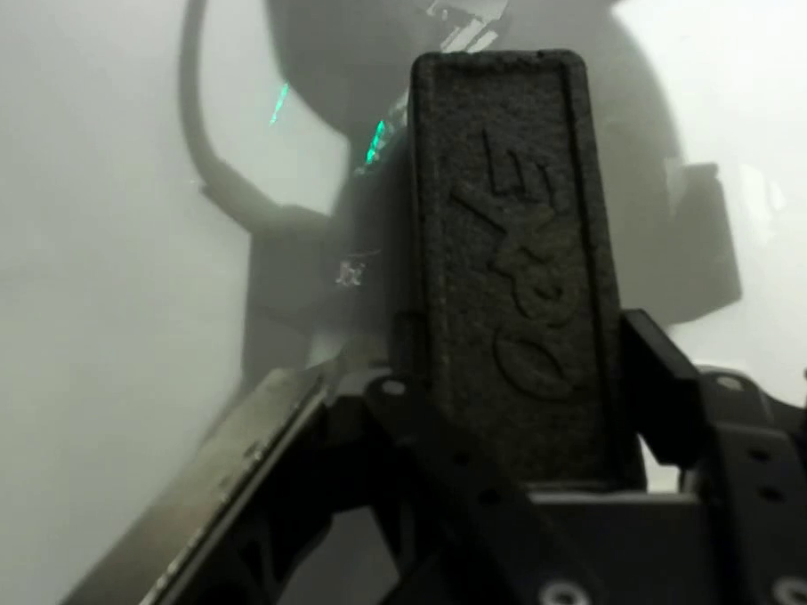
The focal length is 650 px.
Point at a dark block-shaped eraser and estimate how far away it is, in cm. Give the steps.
Position in the image: (520, 308)
Endpoints: (480, 53), (541, 483)
Size in the image = sqrt((541 - 480)^2 + (483 - 53)^2) = 434 px
Real size ≈ 11.0 cm
Distance = focal length * real size / size in the image = 650 * 11.0 / 434 = 16.5 cm
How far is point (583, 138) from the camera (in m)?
0.17
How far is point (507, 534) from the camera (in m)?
0.08
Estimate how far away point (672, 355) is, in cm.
13.9
